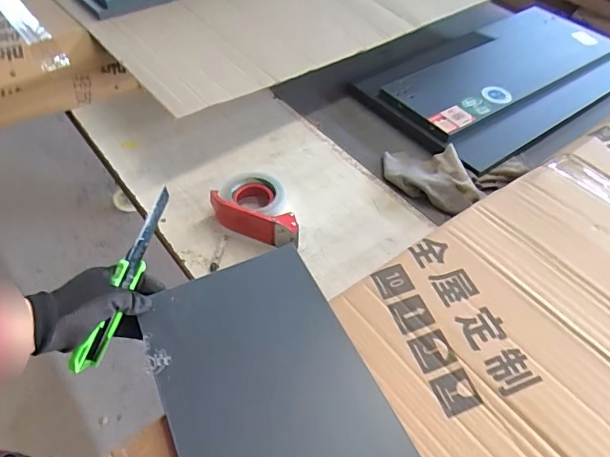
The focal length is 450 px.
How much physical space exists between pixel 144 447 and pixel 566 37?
1248mm

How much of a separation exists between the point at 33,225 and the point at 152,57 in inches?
47.84

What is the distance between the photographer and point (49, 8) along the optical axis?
103.0 cm

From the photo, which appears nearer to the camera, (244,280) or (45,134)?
(244,280)

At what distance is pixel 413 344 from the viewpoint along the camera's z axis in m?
0.50

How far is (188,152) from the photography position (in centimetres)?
86.7

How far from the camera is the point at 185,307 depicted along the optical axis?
1.680 feet

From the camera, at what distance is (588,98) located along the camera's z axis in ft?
3.14

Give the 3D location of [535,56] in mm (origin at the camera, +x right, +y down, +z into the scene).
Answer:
(539, -403, 1046)

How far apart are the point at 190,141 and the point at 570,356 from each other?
70.8 cm

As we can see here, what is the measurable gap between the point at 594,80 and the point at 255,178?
2.606 ft

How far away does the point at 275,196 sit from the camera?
74.5 cm

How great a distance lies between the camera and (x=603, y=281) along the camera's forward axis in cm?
56.0

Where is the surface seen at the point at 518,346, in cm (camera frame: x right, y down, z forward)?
(23.8, 13.2, 49.9)

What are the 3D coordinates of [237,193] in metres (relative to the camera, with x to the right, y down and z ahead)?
(-0.117, -0.060, 0.768)

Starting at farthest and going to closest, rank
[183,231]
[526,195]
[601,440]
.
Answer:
[183,231] > [526,195] > [601,440]

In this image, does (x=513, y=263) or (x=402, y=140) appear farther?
(x=402, y=140)

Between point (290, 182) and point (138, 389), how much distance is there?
0.80 meters

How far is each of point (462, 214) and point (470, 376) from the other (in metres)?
0.24

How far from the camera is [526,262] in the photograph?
0.57 metres

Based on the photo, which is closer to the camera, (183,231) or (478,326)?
(478,326)

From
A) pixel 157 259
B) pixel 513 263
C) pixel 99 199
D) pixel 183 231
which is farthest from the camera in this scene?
pixel 99 199

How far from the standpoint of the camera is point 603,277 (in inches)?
22.11
